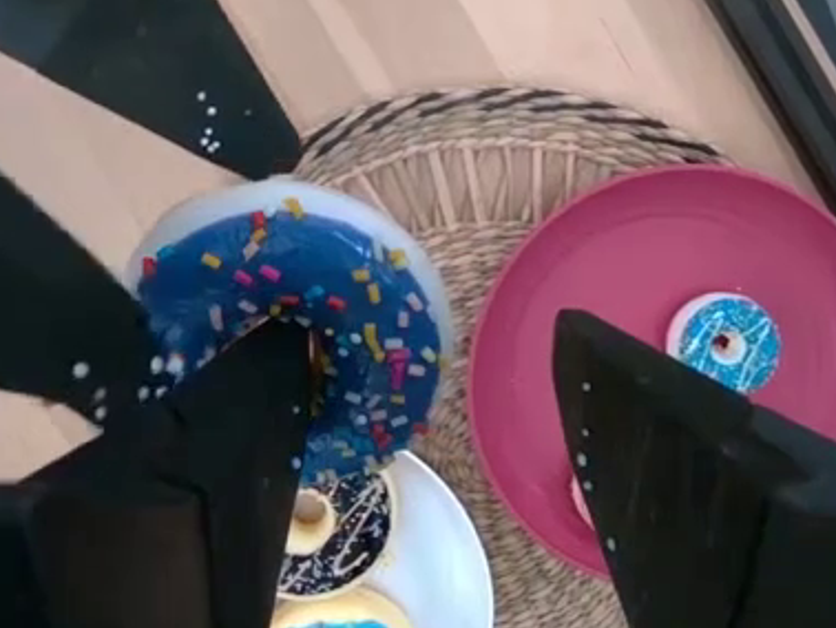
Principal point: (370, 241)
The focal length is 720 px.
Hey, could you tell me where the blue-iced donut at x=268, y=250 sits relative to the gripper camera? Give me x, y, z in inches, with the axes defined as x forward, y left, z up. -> (3.6, 0.5, -0.1)
